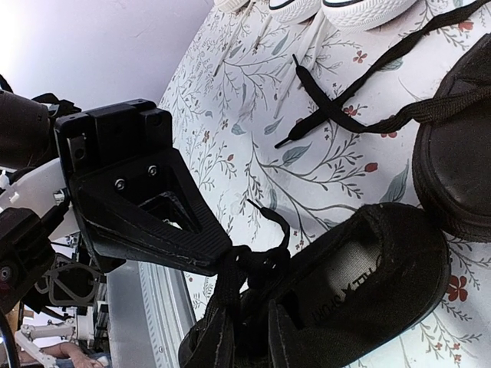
Question: I want to add a text label beside the shoe located at (351, 15) on its side away from the gripper. Should it go to the right or left of the shoe located at (351, 15)?
Answer: Right

Question: Viewed in portrait after a clockwise quarter-turn, does the printed insole located at (323, 290) lie toward the bottom or top?
Answer: Bottom

